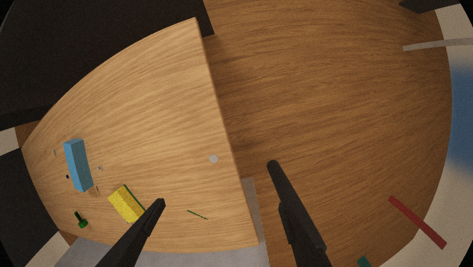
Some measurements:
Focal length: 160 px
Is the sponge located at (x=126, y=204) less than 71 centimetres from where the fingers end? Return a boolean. True
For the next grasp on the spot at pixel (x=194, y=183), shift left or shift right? Left.
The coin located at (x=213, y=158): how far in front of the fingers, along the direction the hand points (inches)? 8.5 inches.
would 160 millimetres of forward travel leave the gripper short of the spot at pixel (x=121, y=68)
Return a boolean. True
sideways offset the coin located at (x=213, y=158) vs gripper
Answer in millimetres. 36 millimetres left.
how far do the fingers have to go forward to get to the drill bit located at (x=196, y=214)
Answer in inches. 8.2 inches.
